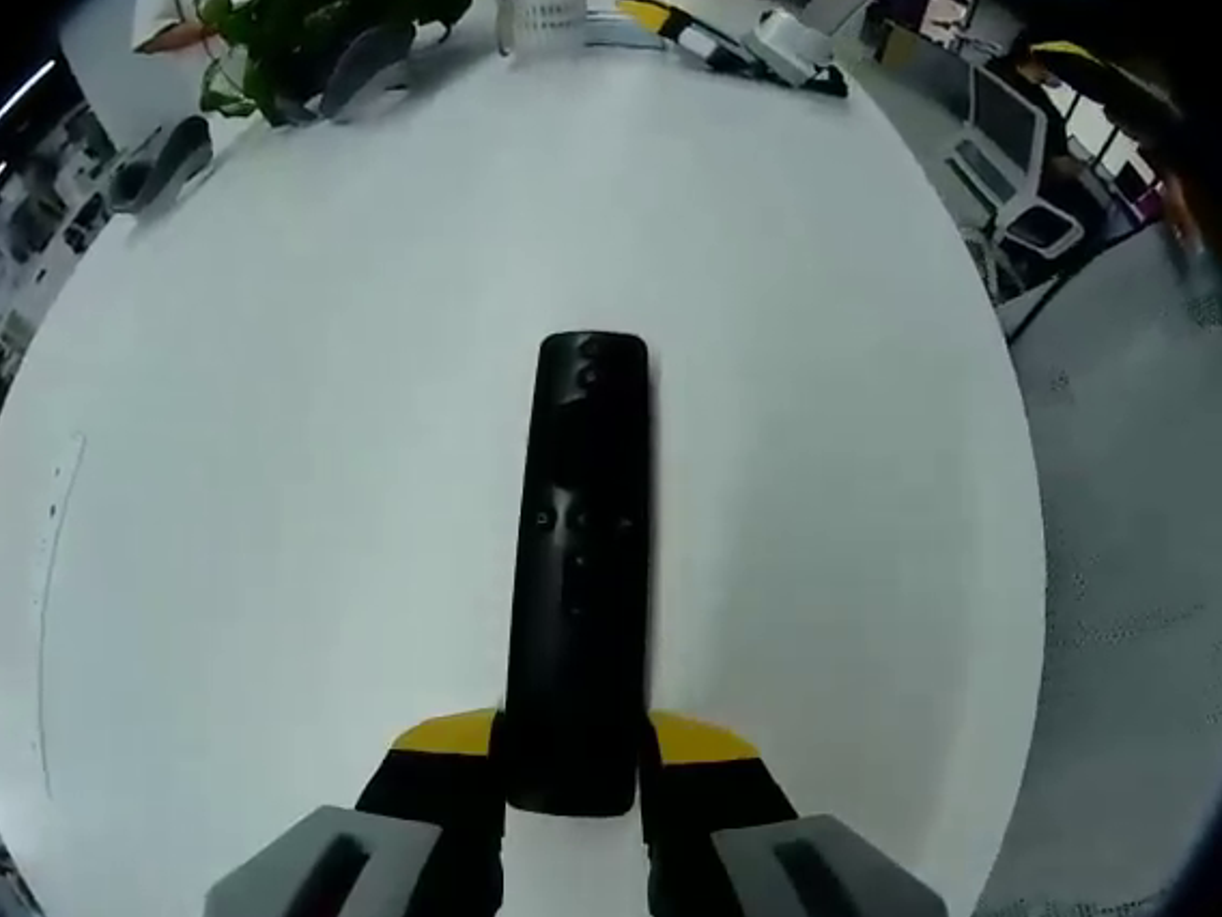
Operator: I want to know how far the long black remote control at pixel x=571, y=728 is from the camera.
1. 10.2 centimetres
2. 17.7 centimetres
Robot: 1. 10.2 centimetres
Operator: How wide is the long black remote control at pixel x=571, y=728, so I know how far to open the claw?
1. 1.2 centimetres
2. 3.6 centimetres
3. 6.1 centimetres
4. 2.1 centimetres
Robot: 2. 3.6 centimetres
